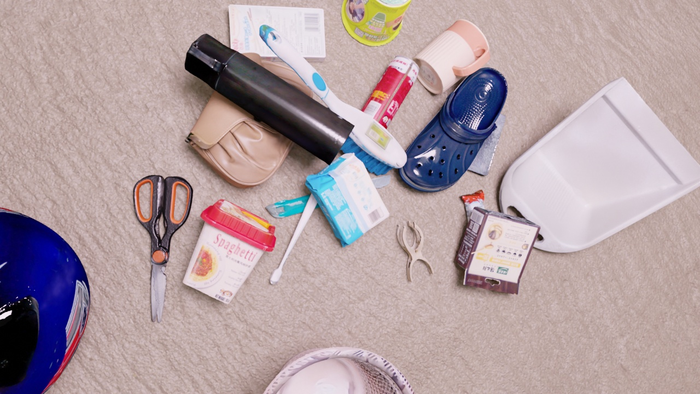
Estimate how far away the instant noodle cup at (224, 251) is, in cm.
76.0
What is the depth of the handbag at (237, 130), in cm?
77.9
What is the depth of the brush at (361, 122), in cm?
76.0
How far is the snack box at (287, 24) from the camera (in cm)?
83.2
